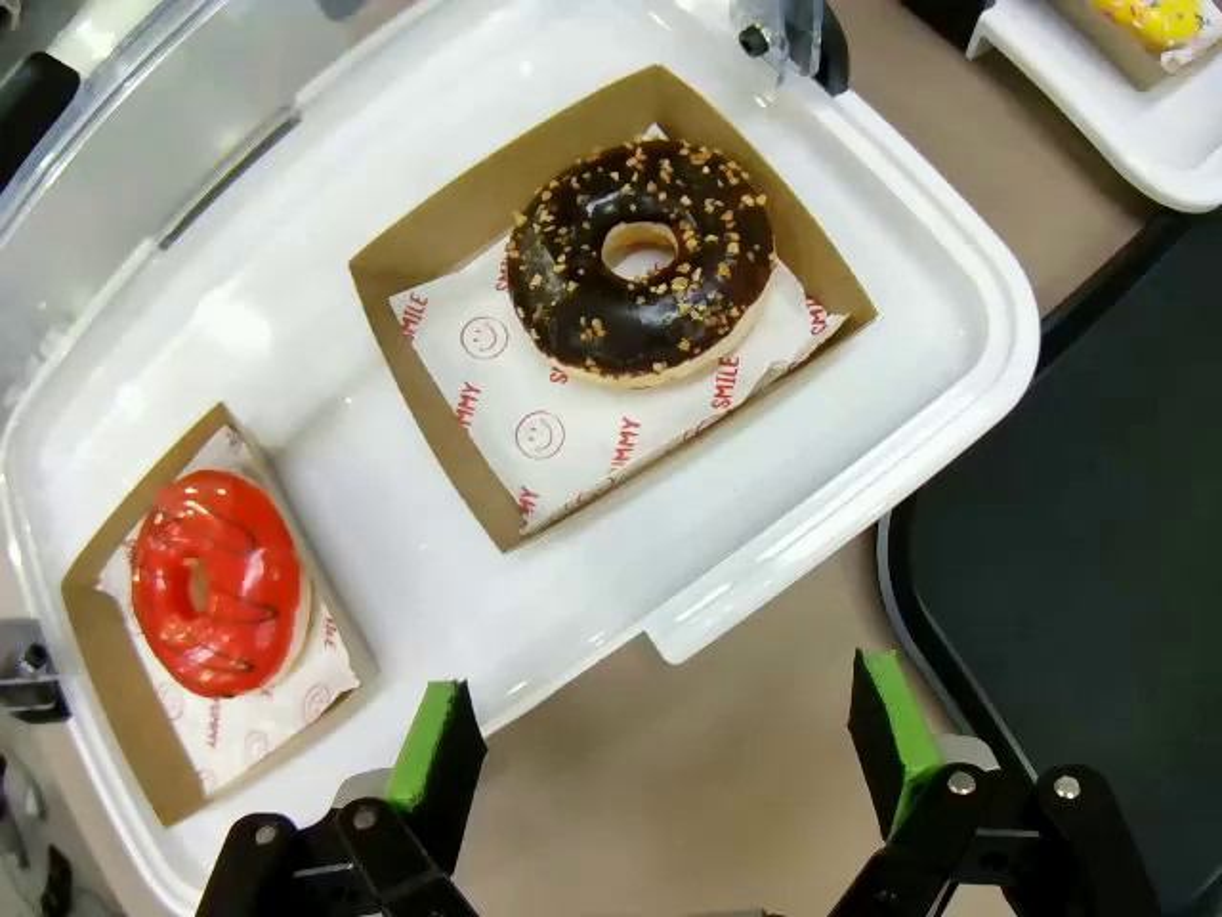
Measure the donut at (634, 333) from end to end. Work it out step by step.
Real size ≈ 9.0 cm
Endpoints: (511, 299), (769, 229)
Size in the image = √((769 - 511)² + (299 - 229)²) = 267 px
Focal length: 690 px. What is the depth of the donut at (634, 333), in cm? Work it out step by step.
Depth = focal length × real size / size in the image = 690 × 9.0 / 267 = 23.3 cm
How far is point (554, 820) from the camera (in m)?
0.243
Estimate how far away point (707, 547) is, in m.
0.236
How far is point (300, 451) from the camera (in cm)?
26.9
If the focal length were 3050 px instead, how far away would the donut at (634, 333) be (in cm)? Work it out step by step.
Depth = focal length × real size / size in the image = 3050 × 9.0 / 267 = 102.8 cm
